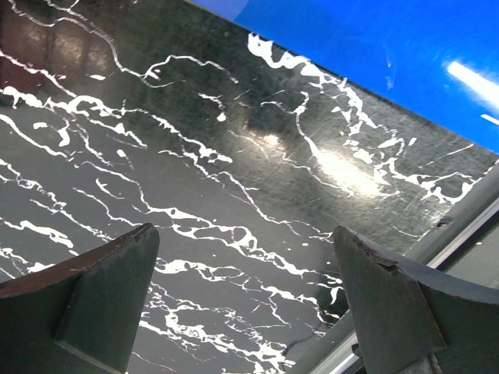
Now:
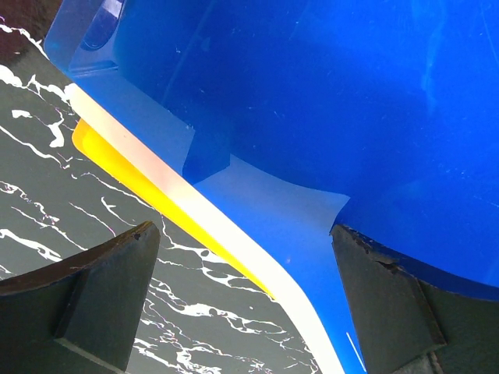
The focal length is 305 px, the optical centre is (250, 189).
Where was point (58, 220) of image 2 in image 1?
[65, 204]
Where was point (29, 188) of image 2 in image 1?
[44, 181]
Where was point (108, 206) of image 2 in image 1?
[102, 185]
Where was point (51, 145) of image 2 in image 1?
[59, 145]
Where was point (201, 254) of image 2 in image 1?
[171, 213]
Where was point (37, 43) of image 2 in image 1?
[52, 76]
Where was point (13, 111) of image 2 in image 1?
[34, 124]
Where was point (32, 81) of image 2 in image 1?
[48, 102]
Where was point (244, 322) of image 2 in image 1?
[212, 270]
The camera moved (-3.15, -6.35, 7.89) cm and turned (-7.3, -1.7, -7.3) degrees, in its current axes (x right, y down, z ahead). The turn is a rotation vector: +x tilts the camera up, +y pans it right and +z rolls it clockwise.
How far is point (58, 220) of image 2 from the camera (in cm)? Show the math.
Match in image 1: (65, 204)
Lens distortion: small
Corrected for the turn = (65, 204) rotated by (7.3, 1.7, 7.3) degrees = (78, 142)
Disparity in y = 142 − 220 = -78 px
Pixels from centre = 142 − 189 = -47 px
Depth = (focal length × move down − pixels from centre × move ahead) / disparity = (305 × (-6.35) − (-47) × 7.89) / (-78) = (-1936.75 − (-370.83)) / (-78) = -1565.92 / (-78) = 20.1 cm
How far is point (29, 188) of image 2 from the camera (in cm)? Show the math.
Match in image 1: (44, 181)
Lens distortion: small
Corrected for the turn = (44, 181) rotated by (7.3, 1.7, 7.3) degrees = (59, 117)
Disparity in y = 117 − 188 = -71 px
Pixels from centre = 117 − 189 = -72 px
Depth = (focal length × move down − pixels from centre × move ahead) / disparity = (305 × (-6.35) − (-72) × 7.89) / (-71) = (-1936.75 − (-568.08)) / (-71) = -1368.67 / (-71) = 19.3 cm
